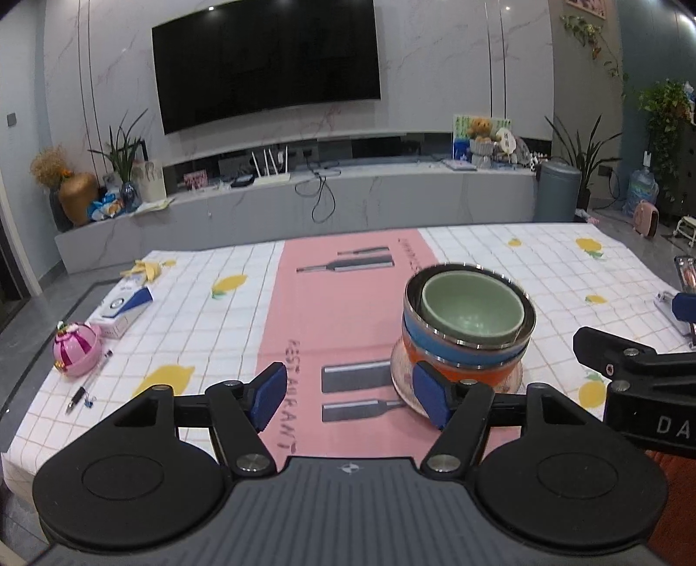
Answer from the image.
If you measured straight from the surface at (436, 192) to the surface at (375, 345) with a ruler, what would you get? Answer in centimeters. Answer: 139.1 cm.
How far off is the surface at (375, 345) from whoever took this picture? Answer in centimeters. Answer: 41.1 cm.
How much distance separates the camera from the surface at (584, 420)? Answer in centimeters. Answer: 6.6 cm.
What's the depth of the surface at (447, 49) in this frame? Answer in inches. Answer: 54.3 in.
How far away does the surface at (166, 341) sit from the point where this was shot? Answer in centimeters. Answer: 44.0 cm.
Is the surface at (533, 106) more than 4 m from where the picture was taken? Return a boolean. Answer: False
